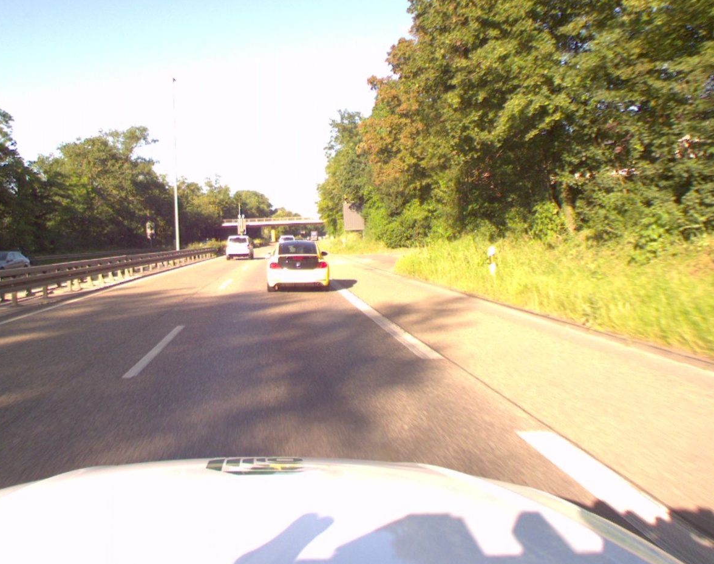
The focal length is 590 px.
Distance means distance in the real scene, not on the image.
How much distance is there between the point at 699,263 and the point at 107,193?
68890 mm

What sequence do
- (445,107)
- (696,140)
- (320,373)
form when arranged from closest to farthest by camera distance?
(320,373), (696,140), (445,107)

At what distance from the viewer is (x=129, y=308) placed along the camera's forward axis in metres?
12.9

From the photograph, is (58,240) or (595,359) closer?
(595,359)

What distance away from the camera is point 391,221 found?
46.2 metres

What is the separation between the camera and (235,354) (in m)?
7.78

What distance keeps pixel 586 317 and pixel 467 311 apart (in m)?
2.75

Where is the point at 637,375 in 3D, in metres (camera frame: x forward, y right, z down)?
(7.05, 2.86, 0.95)

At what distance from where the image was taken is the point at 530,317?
1187 cm

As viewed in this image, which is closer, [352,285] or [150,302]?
[150,302]

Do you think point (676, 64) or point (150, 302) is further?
point (150, 302)

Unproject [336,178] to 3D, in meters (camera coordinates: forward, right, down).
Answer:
(62.78, -2.65, -10.99)

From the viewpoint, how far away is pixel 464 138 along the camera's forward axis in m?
18.0

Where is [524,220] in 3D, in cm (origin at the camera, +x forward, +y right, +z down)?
(2134, 540, -212)

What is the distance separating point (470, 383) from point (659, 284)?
171 inches

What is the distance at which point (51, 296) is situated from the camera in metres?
16.6

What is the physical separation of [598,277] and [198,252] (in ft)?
115

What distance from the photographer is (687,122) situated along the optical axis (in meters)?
14.3

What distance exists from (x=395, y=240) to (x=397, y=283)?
81.5 feet

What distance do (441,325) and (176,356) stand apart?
4.92m

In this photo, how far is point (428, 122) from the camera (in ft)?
71.8

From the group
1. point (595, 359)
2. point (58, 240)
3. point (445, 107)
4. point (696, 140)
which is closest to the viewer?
point (595, 359)

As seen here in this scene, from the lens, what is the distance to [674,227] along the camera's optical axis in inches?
562
